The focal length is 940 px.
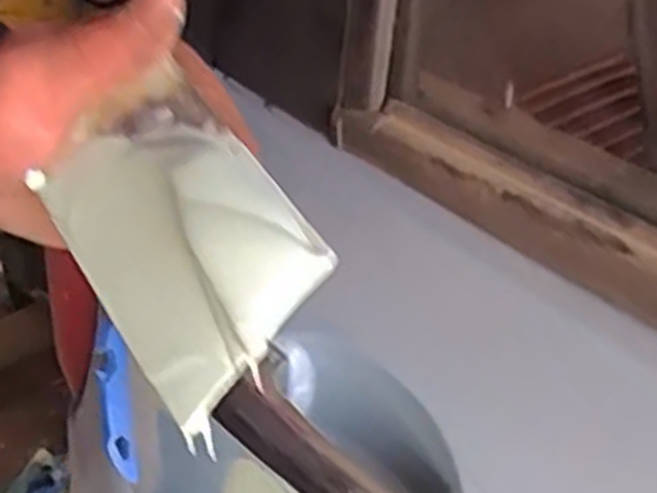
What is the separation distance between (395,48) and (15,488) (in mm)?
1472

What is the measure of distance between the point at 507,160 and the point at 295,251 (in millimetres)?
139

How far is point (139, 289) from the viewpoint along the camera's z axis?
0.305 metres

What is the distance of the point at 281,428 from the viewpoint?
1.244 feet

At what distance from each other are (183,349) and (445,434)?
4.49 inches

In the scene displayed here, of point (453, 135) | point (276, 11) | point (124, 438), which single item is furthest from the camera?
point (124, 438)

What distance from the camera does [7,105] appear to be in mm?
322

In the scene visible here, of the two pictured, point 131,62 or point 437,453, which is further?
point 437,453

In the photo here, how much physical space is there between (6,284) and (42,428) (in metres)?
0.449

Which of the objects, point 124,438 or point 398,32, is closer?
point 398,32

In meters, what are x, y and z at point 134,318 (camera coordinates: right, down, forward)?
(-0.063, 0.023, 0.304)

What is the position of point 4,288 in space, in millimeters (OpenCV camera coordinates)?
(-754, 98, 2201)

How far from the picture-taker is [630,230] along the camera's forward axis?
329mm

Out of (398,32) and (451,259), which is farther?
(398,32)

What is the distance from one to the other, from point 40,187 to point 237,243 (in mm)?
109

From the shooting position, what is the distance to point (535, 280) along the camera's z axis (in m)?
0.344

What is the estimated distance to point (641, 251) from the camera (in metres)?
0.322

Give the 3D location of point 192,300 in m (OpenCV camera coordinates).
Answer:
(-0.042, 0.017, 0.288)

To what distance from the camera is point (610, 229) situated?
331 mm

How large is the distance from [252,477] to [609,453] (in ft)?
0.596

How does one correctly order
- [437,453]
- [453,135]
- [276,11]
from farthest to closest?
1. [276,11]
2. [453,135]
3. [437,453]

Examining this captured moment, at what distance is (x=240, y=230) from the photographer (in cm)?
27.3

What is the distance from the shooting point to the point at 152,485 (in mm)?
532
